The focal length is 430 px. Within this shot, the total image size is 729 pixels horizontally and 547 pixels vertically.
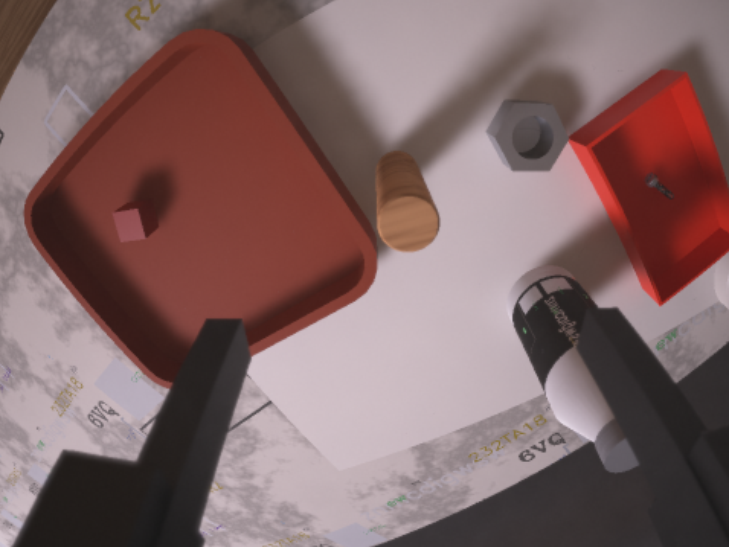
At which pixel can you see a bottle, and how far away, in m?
[557,363], 0.203 m

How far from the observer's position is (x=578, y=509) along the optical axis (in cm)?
47.2

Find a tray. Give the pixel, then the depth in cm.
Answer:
(206, 209), 25.4 cm

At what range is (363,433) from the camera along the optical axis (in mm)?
345

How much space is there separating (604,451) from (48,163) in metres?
0.38

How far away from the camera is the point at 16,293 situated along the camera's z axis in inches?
11.48

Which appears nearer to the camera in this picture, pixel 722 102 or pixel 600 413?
pixel 600 413

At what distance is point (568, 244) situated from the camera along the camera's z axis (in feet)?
0.86

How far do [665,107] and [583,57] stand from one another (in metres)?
0.07

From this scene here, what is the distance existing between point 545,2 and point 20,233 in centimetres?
40.1

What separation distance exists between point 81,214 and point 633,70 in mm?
375

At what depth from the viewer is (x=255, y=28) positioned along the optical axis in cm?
20.9

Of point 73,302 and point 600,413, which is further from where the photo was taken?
point 73,302

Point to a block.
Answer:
(136, 220)

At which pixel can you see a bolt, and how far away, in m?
[658,185], 0.231 m

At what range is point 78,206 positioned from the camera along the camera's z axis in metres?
0.25

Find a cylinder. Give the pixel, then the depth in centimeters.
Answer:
(404, 204), 16.2 centimeters

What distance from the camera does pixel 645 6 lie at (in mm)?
189

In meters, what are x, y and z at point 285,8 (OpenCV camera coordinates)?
(-0.044, -0.146, 0.204)

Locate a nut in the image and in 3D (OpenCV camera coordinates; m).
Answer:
[545,143], at (0.103, -0.075, 0.224)

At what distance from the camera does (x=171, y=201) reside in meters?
0.25

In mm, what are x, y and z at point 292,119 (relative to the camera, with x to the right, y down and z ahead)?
(-38, -81, 214)
